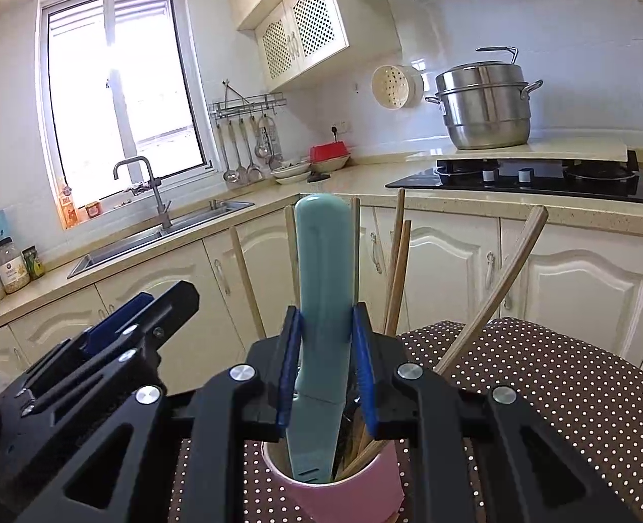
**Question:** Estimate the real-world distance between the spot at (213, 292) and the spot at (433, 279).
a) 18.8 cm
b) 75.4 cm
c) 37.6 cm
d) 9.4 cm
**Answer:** b

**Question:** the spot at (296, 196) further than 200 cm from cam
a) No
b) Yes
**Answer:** a

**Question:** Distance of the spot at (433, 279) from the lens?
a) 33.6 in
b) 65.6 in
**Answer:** a

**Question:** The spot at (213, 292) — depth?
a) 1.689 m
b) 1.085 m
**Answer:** b

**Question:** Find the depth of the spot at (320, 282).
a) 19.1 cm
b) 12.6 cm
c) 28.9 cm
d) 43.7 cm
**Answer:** b

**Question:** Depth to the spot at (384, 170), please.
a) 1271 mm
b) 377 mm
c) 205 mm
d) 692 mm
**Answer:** a

